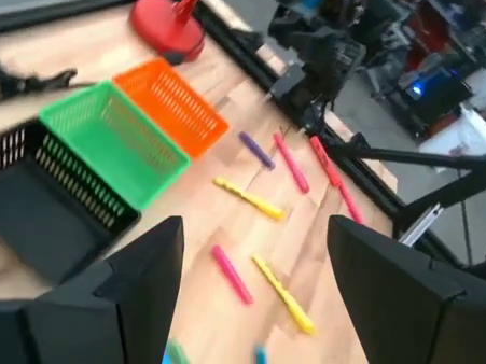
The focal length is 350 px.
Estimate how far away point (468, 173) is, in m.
0.69
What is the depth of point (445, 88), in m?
3.59
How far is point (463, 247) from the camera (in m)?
2.98
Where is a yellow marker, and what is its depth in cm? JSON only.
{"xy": [304, 321], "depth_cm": 48.9}
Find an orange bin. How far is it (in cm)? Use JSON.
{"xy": [161, 93], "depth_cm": 55.3}
